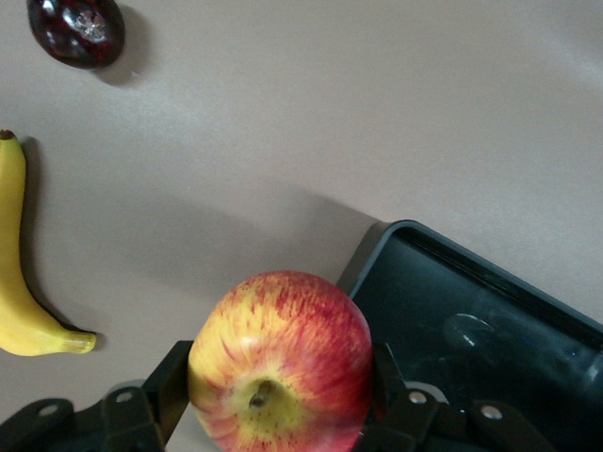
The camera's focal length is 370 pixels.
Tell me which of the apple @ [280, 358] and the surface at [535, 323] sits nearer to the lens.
The apple @ [280, 358]
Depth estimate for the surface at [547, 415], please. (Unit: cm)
30.9 centimetres
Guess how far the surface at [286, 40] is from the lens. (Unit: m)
0.285 metres
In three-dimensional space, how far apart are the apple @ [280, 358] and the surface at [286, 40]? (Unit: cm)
25.3 centimetres
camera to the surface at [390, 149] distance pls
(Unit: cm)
29.0 centimetres
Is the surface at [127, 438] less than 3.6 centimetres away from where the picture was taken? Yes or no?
No
